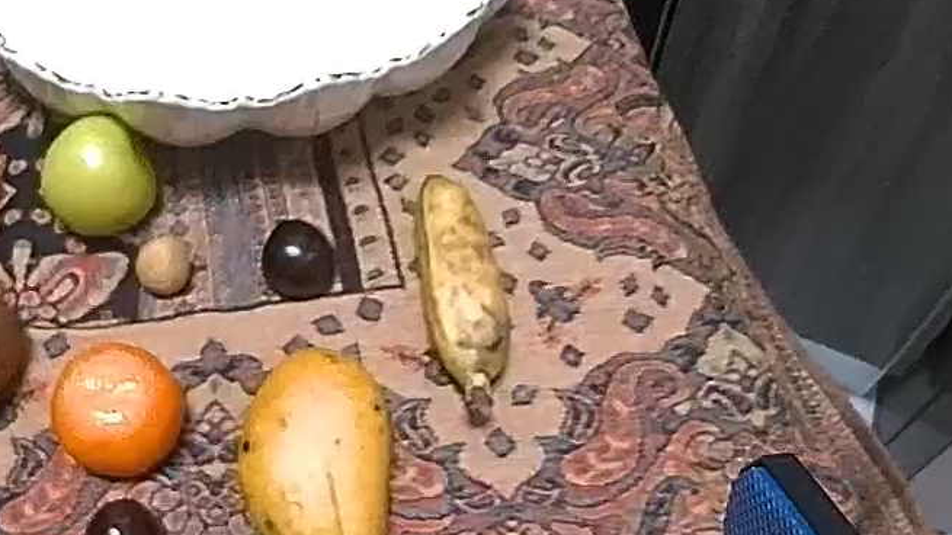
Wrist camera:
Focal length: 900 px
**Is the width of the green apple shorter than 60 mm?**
yes

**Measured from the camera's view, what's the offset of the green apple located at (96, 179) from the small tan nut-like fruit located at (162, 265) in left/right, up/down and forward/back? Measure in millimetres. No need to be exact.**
left 27 mm; up 33 mm; forward 3 mm

